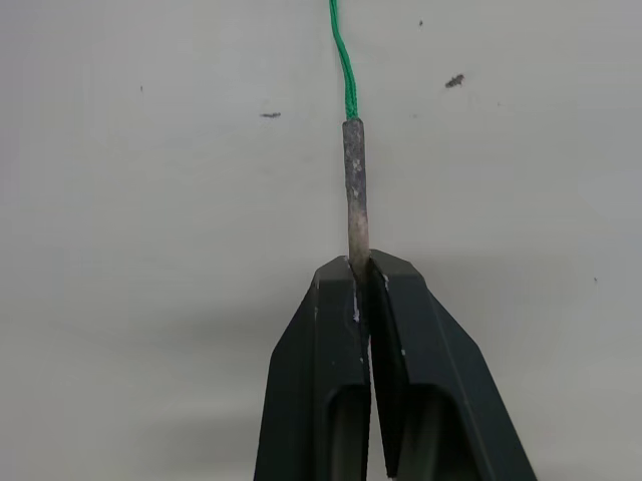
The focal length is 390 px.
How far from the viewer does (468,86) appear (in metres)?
0.115

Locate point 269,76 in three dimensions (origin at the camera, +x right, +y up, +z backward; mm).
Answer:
(-15, 46, -113)

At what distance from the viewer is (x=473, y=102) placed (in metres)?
0.116

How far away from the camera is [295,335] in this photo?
7.1 cm

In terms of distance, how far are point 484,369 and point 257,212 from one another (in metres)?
0.070

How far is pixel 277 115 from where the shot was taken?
0.112 metres

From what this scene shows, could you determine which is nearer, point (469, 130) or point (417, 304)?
point (417, 304)

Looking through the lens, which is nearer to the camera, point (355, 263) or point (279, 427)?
point (279, 427)

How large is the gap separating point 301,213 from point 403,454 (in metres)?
0.064

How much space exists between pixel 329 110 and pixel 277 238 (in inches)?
1.53

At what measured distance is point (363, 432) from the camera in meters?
0.062

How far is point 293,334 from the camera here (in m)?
0.071

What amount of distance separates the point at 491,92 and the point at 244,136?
0.243ft

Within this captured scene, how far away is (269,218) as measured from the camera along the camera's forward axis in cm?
11.0

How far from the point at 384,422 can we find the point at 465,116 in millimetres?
87

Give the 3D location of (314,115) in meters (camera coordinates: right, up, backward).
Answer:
(-0.002, 0.034, -0.111)

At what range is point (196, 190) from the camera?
0.370 ft

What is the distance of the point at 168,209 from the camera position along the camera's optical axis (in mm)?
113

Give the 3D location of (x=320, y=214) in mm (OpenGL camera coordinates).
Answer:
(0, 6, -108)

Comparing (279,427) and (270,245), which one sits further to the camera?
(270,245)

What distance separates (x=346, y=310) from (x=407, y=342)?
0.039ft
